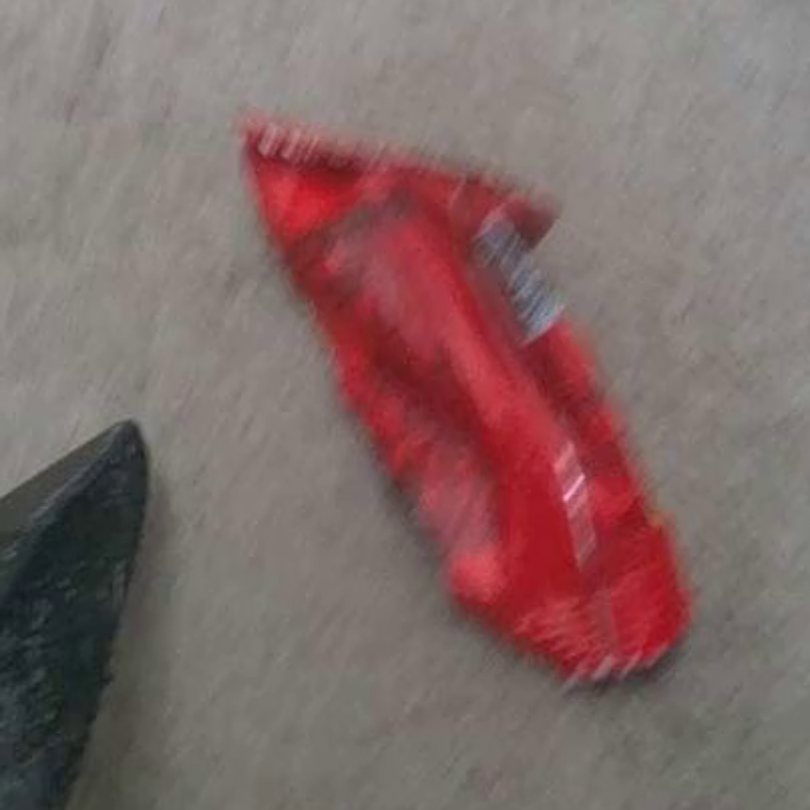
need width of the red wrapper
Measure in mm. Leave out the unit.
32
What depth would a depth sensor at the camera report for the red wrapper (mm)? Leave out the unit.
132
